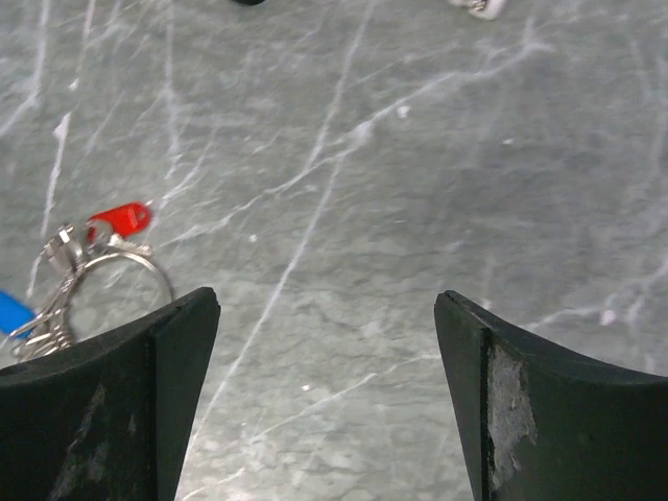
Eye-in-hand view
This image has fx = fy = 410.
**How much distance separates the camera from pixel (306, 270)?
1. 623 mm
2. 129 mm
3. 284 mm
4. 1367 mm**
3. 284 mm

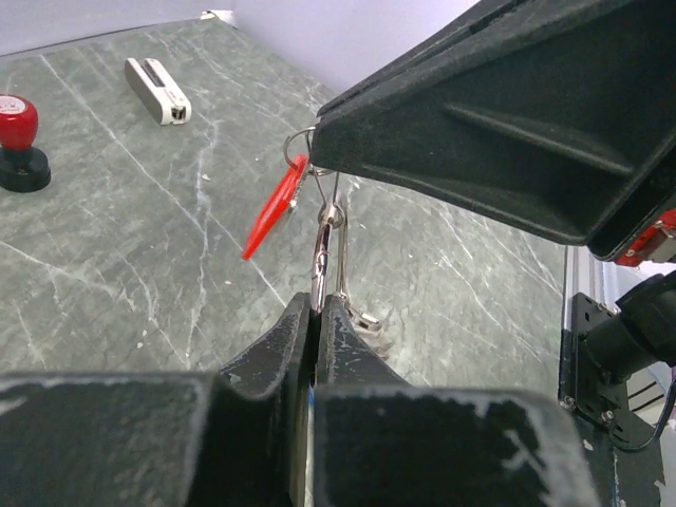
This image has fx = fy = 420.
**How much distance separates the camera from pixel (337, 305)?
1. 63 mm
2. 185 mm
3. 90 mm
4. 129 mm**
4. 129 mm

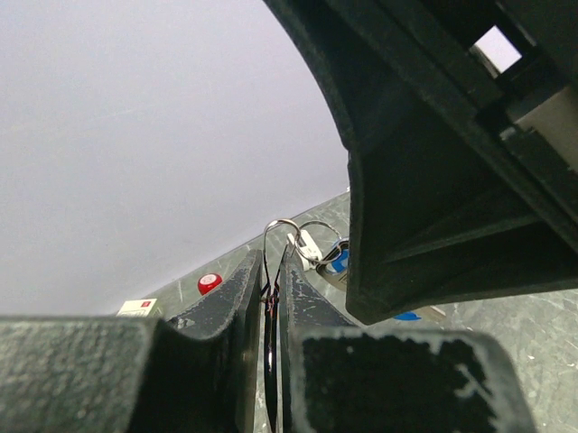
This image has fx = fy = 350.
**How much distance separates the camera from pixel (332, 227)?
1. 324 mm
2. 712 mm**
2. 712 mm

